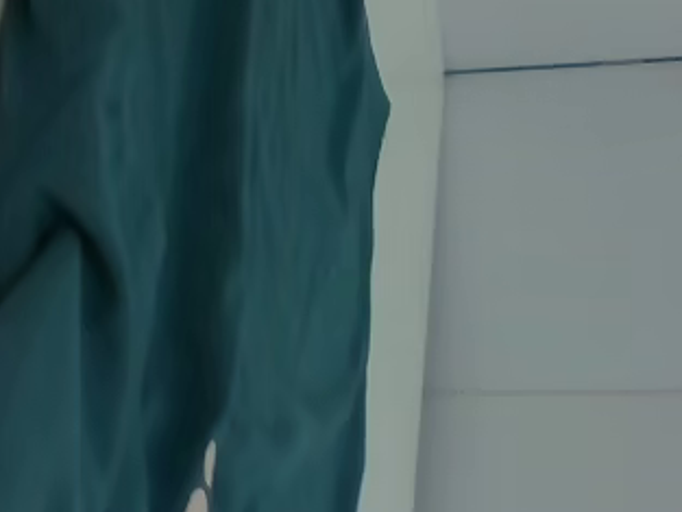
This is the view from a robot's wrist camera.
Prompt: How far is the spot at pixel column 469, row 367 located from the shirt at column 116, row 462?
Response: 36.8in

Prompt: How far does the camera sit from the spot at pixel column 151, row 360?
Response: 14.7in

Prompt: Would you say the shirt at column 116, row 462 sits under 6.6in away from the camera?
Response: no

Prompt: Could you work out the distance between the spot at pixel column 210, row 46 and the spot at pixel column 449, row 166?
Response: 36.7in

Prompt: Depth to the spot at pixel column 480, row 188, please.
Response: 52.7in

